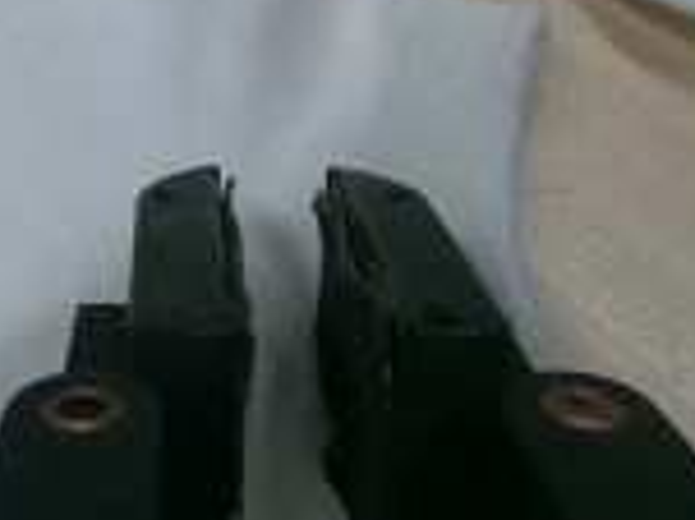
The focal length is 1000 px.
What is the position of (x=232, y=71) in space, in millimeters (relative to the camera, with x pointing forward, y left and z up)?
(120, 14, 23)

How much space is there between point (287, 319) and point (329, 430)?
1.1 cm

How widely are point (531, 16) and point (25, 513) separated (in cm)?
9.9

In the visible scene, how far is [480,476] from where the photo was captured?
0.075 m

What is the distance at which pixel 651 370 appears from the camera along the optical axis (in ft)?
0.387

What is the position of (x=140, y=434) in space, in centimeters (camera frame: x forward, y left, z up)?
(6.6, 1.4, -1.2)

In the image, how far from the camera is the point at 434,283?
3.18 inches

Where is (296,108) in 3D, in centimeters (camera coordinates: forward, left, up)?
(10.9, 0.6, 1.7)

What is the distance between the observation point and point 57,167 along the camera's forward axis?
0.404 ft

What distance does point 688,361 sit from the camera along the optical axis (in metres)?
0.119

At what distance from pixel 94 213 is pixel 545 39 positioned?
0.206ft

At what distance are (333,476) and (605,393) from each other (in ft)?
0.085

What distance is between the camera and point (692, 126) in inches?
5.10

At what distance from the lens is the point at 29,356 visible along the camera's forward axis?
0.337 ft

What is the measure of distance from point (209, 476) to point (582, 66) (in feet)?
0.265

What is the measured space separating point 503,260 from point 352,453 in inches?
1.72

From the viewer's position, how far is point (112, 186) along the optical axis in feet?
0.376

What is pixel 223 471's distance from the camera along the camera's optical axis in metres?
0.075
